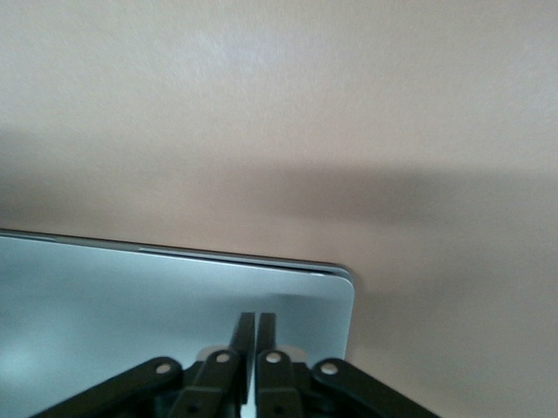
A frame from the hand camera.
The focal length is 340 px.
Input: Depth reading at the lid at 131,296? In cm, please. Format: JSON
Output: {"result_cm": 20.6}
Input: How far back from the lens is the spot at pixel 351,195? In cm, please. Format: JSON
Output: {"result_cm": 19.0}
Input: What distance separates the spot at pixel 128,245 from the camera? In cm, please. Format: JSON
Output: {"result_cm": 20.4}
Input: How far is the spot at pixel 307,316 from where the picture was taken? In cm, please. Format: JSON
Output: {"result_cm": 20.0}
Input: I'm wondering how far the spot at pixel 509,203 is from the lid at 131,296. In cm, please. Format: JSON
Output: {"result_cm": 22.6}
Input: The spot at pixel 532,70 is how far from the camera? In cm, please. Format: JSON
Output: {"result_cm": 16.8}
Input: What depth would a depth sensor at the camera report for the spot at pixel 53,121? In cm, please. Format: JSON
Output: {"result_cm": 19.1}
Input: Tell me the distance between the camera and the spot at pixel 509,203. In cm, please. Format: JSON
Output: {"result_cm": 18.4}
